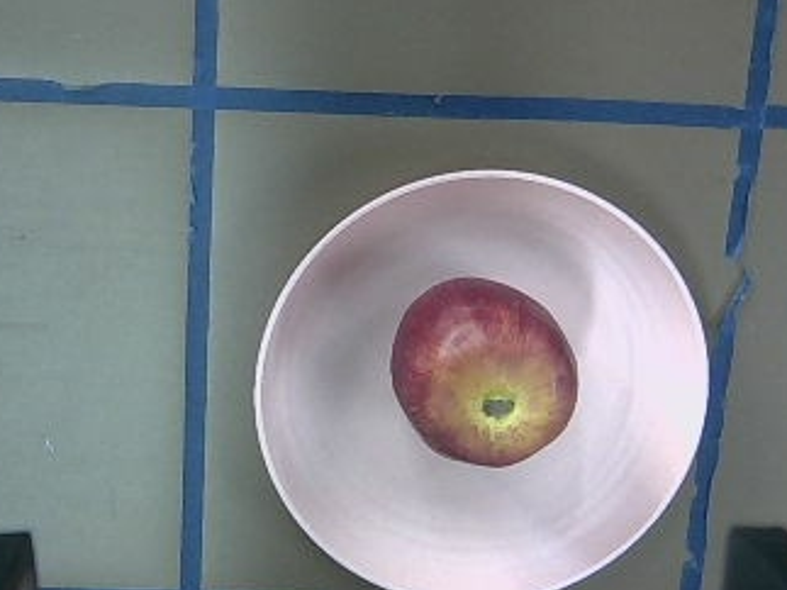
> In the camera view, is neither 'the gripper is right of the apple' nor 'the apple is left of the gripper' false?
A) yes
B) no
B)
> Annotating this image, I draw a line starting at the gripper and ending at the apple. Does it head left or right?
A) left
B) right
B)
